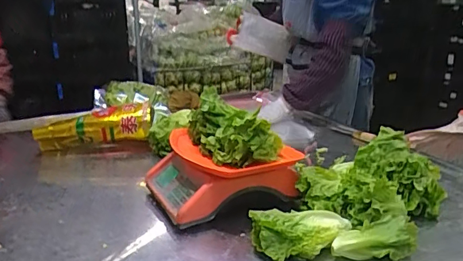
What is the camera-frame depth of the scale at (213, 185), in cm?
101.0
